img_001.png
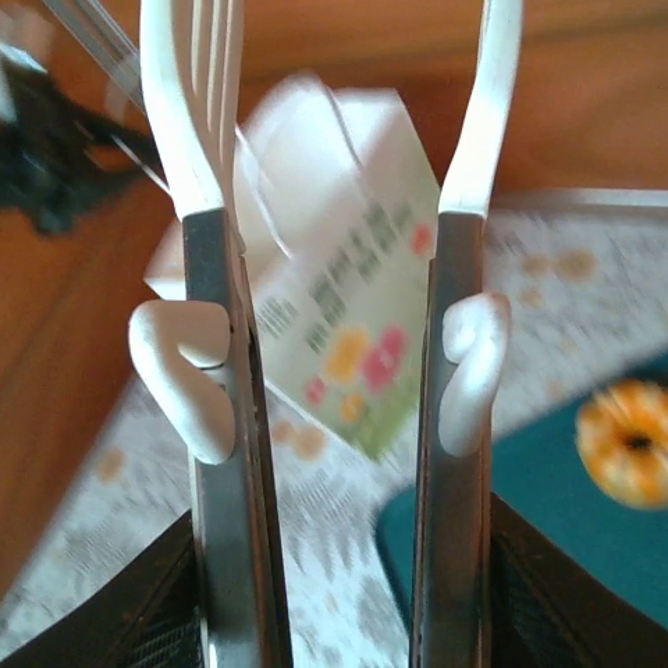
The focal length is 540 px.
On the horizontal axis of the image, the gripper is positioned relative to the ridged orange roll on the left.
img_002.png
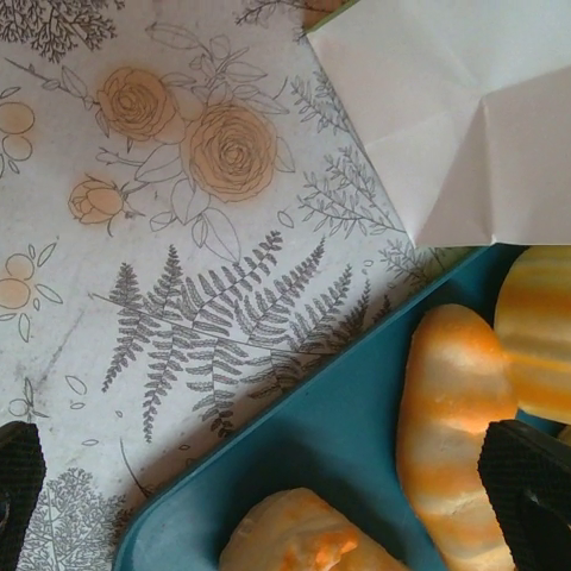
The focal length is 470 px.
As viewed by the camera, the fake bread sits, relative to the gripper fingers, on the right.
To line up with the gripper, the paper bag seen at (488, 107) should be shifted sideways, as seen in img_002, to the left.
